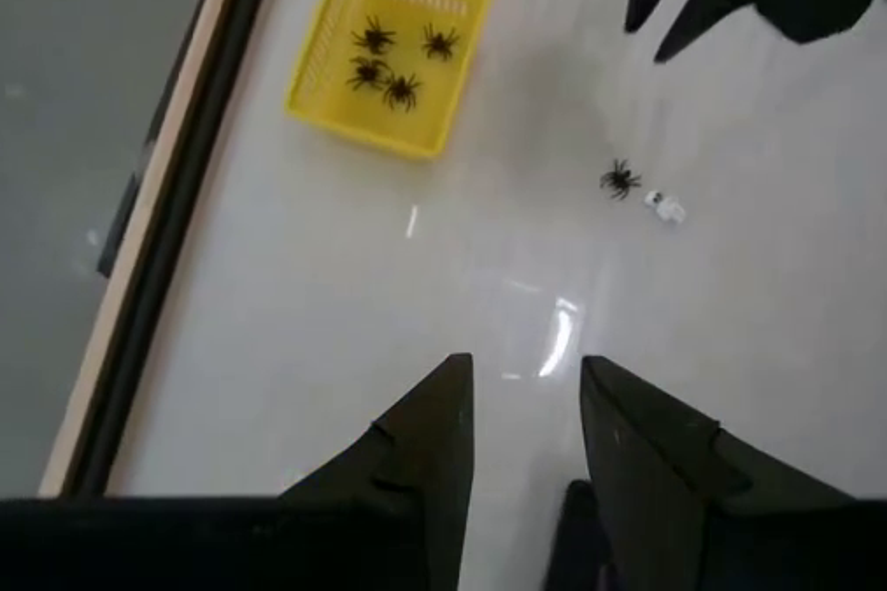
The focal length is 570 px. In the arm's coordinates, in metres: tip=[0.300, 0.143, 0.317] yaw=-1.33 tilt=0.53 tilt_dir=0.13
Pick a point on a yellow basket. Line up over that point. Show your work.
Yellow basket: at (391, 30)
Spot straight below the gripper: (468, 383)
Error right in the image ~ -0.062 m
Error up in the image ~ 0.276 m
Image right, in the arm's axes = (cos(yaw), sin(yaw)) = (cos(-1.33), sin(-1.33)) = (0.238, -0.971)
Image up, in the arm's axes = (-sin(yaw), cos(yaw)) = (0.971, 0.238)
Move = error right * image right + error up * image up = -0.062 * (0.238, -0.971) + 0.276 * (0.971, 0.238) = (0.253, 0.126) m
Goal = tip + move = (0.300, 0.143) + (0.253, 0.126) = (0.553, 0.269) m
Distance to move = sqrt(0.253**2 + 0.126**2) = 0.283 m
Already lined up (within 0.02 m)? 0.283 >= 0.02, so no
